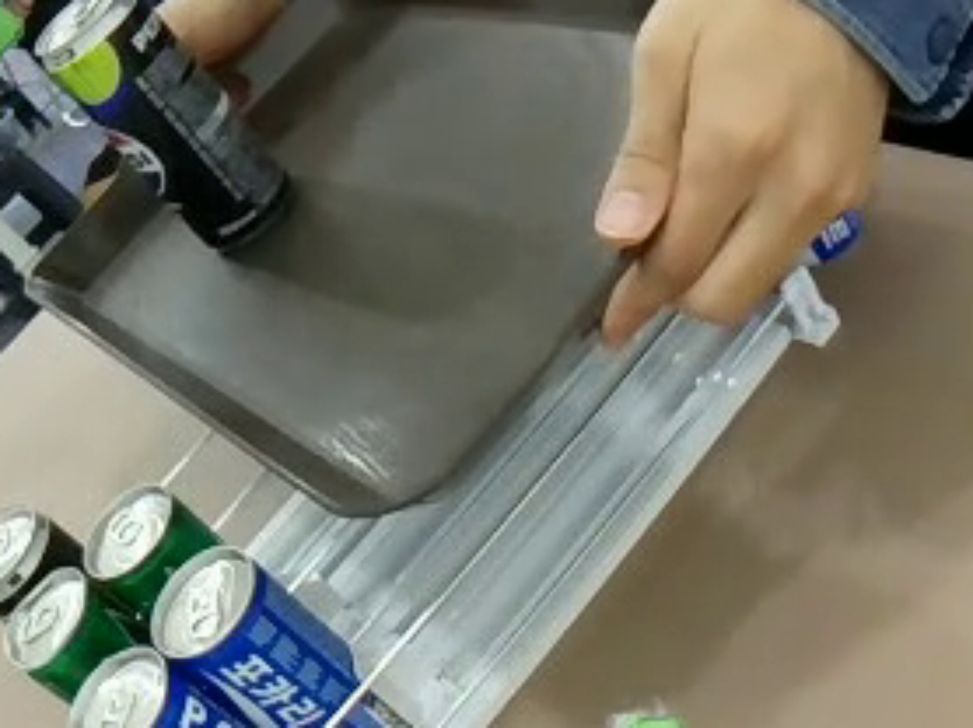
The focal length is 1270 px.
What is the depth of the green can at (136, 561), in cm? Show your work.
True size ≈ 5.1 cm
Opposite edges: (106, 595), (183, 509)
Apparent size = √((183 - 106)² + (595 - 509)²) = 115 px
Distance = focal length · true size / apparent size = 1270 · 5.1 / 115 = 56.3 cm
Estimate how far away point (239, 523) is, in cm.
76.7
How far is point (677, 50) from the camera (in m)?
0.41
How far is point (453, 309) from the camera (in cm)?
50.6
